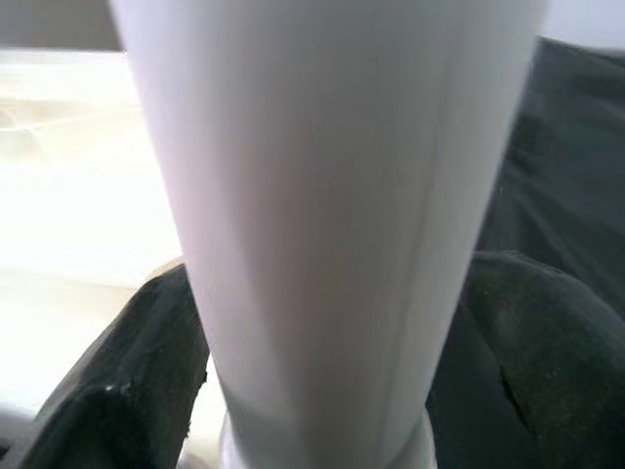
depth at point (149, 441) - 6.0 cm
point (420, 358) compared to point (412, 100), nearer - Point (412, 100)
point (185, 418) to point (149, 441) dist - 0.8 cm
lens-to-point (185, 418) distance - 6.8 cm
